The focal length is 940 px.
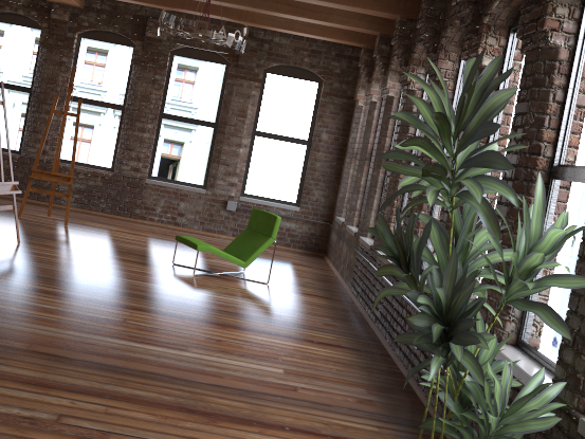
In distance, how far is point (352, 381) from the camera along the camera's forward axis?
22.3ft

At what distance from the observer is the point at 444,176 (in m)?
3.82

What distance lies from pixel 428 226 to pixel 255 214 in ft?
23.2

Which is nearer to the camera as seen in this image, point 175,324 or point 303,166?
point 175,324

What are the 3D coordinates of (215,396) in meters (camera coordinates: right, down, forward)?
(-0.47, 1.06, 5.71)

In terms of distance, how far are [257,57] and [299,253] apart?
3086 millimetres

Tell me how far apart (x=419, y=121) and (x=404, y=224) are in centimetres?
474

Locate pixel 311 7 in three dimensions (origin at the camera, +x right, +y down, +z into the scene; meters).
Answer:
(0.23, -2.53, 11.09)

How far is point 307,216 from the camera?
14.7m

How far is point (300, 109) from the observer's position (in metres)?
14.7

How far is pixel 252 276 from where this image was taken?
11.0 m

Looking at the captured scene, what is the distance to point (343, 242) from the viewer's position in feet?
42.0

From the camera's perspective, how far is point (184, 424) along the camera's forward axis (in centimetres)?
505

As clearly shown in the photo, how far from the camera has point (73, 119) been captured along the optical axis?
47.7 feet

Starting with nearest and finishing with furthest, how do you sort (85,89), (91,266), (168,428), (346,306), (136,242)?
(168,428)
(91,266)
(346,306)
(136,242)
(85,89)

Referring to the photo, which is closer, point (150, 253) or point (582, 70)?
point (582, 70)

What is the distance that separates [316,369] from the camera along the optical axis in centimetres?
694

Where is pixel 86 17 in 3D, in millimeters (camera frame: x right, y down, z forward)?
(-3178, -3110, 14203)

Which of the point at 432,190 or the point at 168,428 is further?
the point at 168,428

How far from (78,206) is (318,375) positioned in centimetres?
856

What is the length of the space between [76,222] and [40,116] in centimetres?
232

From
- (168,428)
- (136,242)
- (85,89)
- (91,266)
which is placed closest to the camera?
(168,428)

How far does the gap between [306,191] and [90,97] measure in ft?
12.1
